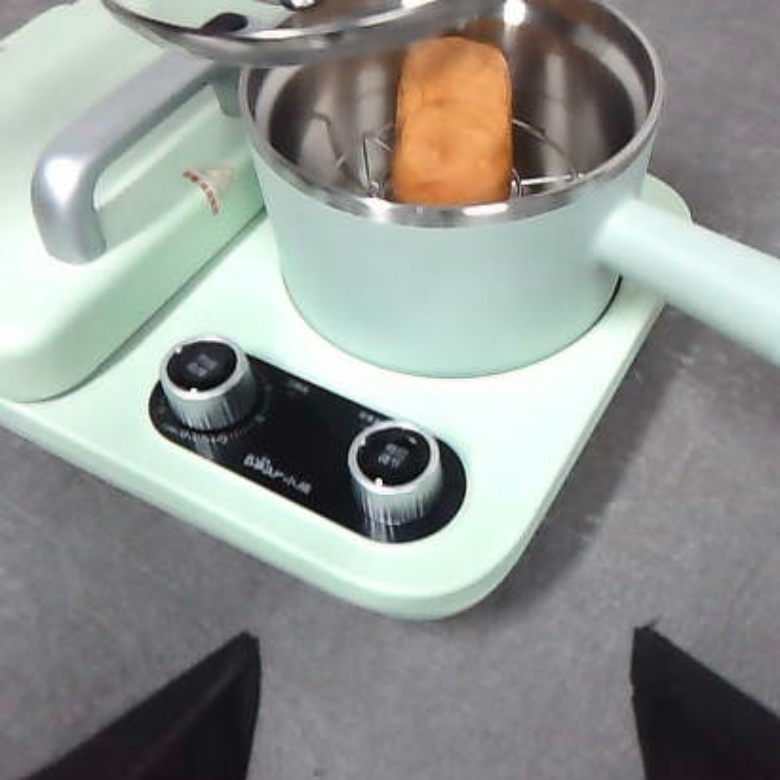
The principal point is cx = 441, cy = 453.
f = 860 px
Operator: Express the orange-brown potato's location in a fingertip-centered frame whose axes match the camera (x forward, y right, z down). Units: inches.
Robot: (7.8, 0.1, -6.5)
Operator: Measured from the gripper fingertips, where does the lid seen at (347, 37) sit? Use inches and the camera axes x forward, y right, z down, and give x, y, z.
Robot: (6.5, -1.3, -6.7)
